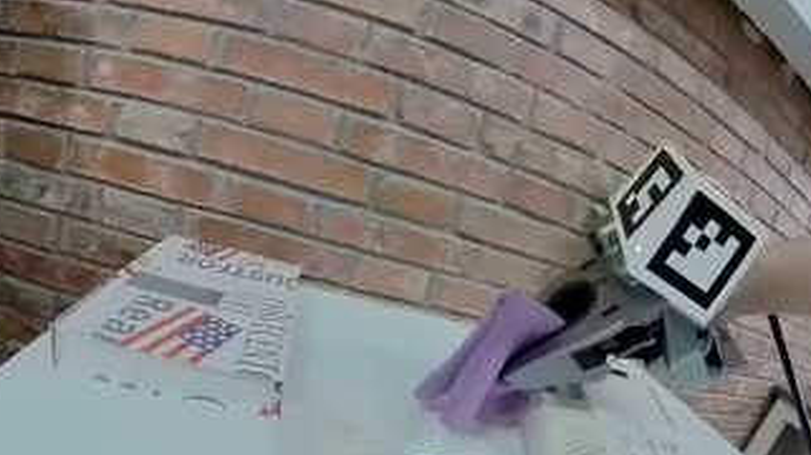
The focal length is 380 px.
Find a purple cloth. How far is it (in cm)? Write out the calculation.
Location: (468, 398)
Edge pixels: (446, 426), (550, 312)
Apparent span = √((550 - 446)² + (426 - 312)²) = 154 px
Actual span ≈ 11.3 cm
Distance = focal length × actual span / apparent span = 380 × 11.3 / 154 = 27.9 cm
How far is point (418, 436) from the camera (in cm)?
29.5
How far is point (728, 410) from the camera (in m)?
0.84
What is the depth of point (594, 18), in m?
0.48
